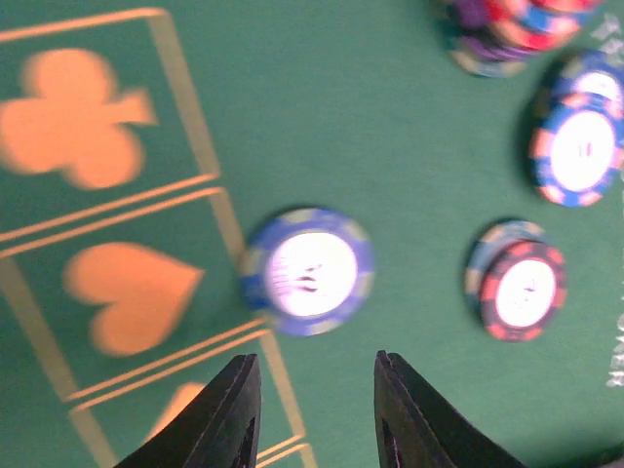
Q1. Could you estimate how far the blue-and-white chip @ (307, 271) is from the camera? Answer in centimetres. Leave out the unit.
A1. 11.5

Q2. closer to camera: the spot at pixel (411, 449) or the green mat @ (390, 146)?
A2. spot at pixel (411, 449)

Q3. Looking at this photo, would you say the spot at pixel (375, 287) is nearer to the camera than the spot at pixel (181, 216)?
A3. No.

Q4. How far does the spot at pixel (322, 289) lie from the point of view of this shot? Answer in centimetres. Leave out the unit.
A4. 11.8

